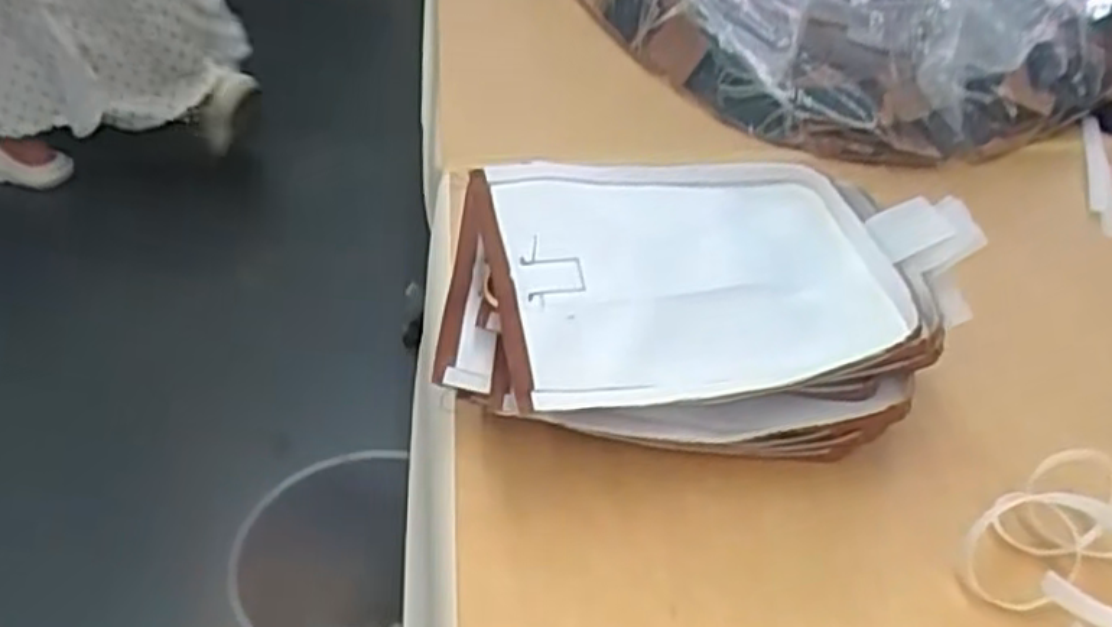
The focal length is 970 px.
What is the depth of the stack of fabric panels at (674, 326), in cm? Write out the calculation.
Edge pixels: (460, 223), (966, 313)
Actual size ≈ 23.1 cm
Size in the image = √((966 − 460)² + (313 − 223)²) = 514 px
Distance from the camera = focal length × actual size ÷ size in the image = 970 × 23.1 ÷ 514 = 43.6 cm
